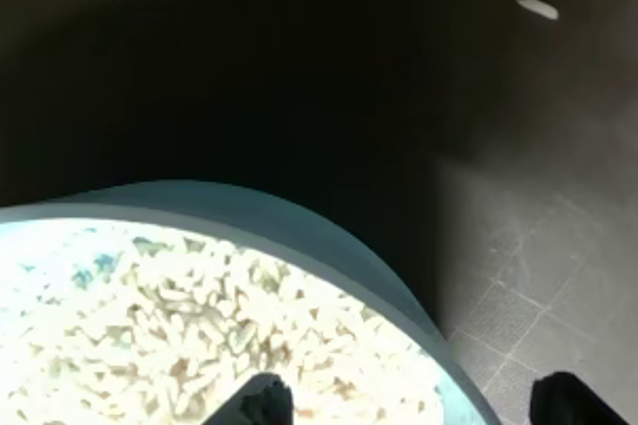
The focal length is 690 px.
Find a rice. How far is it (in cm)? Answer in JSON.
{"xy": [155, 313], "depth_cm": 12.8}
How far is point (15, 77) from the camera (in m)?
0.122
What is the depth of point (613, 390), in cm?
14.5
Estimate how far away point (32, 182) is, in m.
0.128
